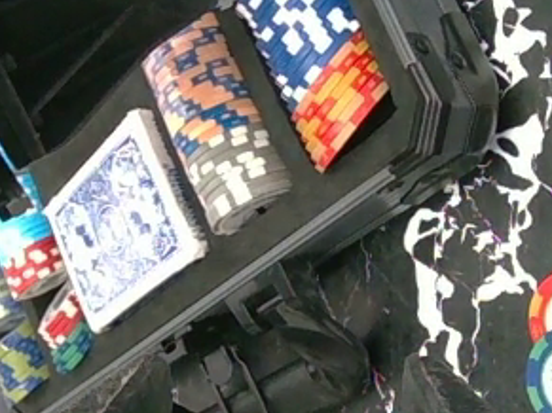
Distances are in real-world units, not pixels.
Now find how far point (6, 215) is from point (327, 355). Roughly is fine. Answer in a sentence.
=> The actual distance between point (327, 355) and point (6, 215) is close to 6 inches.
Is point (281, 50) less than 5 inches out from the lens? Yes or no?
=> no
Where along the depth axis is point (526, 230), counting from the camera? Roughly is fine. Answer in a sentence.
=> The z-distance from the camera to point (526, 230) is 11 inches.
